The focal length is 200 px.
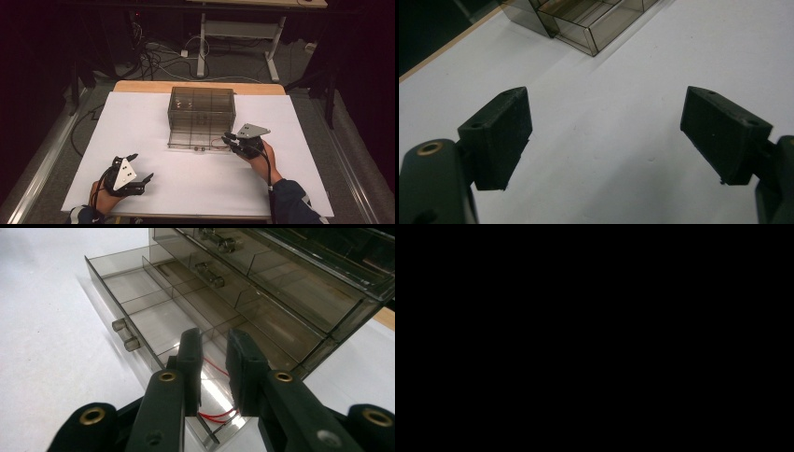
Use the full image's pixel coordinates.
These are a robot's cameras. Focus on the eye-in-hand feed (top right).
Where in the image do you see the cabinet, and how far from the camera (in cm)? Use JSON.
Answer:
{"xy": [585, 18], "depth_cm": 24.9}

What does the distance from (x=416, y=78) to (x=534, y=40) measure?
0.658ft

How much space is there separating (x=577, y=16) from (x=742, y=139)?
9.48 inches

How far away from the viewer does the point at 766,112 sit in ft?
0.389

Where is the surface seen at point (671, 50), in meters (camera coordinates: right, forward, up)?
(0.065, 0.173, 0.053)

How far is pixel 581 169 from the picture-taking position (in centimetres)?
13.4

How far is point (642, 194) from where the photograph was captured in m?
0.114

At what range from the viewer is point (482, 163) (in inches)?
2.76

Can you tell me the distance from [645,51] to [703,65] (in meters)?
0.050

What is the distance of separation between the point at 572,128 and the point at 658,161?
0.223 feet

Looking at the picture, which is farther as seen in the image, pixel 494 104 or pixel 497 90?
pixel 497 90

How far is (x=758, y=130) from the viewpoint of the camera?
0.065 metres

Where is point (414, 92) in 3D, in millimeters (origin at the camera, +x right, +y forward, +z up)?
(-250, 276, 26)

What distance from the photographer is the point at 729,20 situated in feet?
0.562

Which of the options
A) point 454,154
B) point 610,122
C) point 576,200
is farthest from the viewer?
point 610,122

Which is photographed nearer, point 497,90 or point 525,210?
point 525,210

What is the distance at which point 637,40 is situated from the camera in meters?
0.194

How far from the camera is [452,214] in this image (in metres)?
0.045
